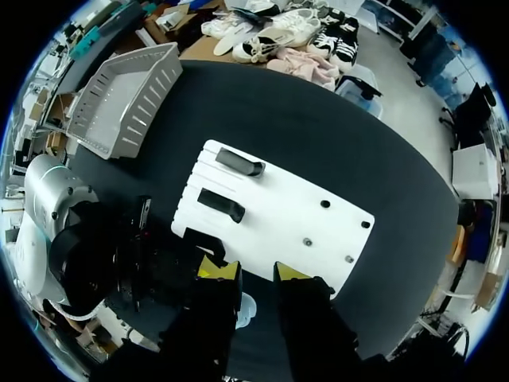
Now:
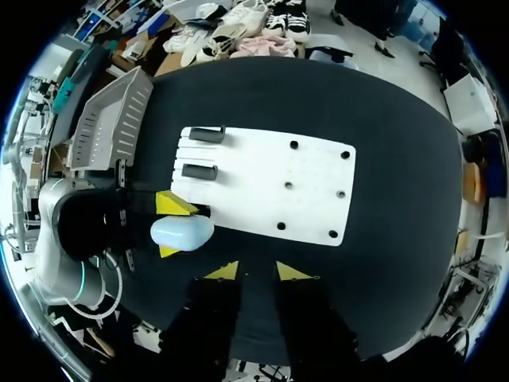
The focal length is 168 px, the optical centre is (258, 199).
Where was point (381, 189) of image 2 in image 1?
[382, 258]
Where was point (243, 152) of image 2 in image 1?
[272, 193]
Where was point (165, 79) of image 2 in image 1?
[197, 67]
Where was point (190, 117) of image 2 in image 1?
[216, 125]
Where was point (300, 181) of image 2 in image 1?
[318, 239]
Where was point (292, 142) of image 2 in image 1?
[324, 201]
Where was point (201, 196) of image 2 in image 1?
[214, 227]
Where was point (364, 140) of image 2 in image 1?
[384, 211]
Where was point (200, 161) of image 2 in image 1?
[220, 187]
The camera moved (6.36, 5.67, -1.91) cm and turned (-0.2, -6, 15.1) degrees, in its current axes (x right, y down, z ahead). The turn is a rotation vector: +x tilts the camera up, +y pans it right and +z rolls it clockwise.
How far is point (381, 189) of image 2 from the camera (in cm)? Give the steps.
Same point in image 1: (382, 258)
Lens distortion: too large to triangulate
Depth by eye ≈ 22.4 cm
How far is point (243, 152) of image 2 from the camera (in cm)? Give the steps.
Same point in image 1: (272, 193)
Lens distortion: small
With the camera's turn undone = (272, 193) rotated by (0.2, 6, -15.1) degrees = (288, 187)
Parallax in x = 288 − 243 = 45 px
Pixels from centre = 288 − 258 = 30 px
Depth = (focal length × move right − pixels from centre × move ahead) ÷ parallax = (168 × 6.36 − 30 × (-1.91)) ÷ 45 = (1068.48 − (-57.3)) ÷ 45 = 1125.78 ÷ 45 = 25.0 cm
